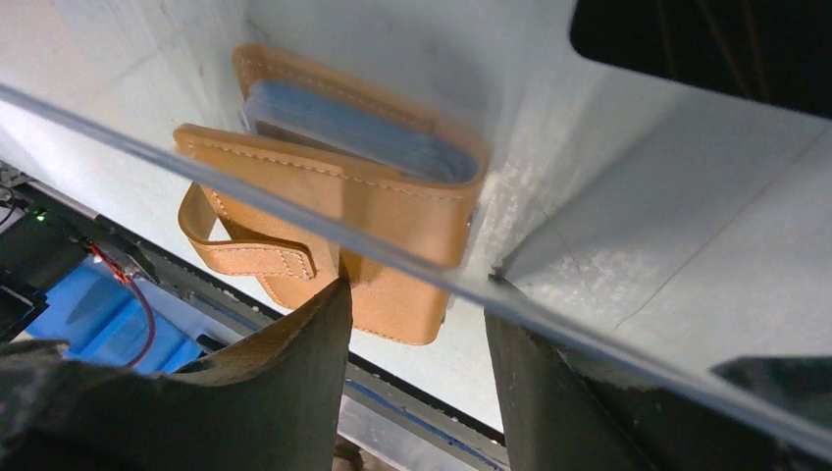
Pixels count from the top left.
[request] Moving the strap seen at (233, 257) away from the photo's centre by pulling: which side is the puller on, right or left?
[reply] Left.
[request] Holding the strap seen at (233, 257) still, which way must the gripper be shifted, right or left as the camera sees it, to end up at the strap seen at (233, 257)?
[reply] Left.
